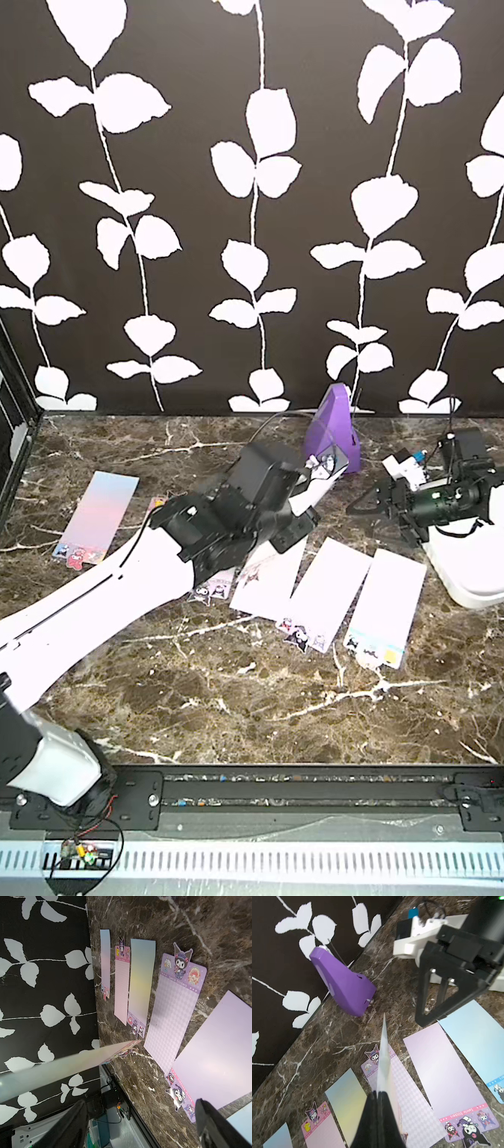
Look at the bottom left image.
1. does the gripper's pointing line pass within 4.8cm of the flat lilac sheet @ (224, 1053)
Nope
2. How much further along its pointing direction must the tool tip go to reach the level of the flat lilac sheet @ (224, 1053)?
9.2cm
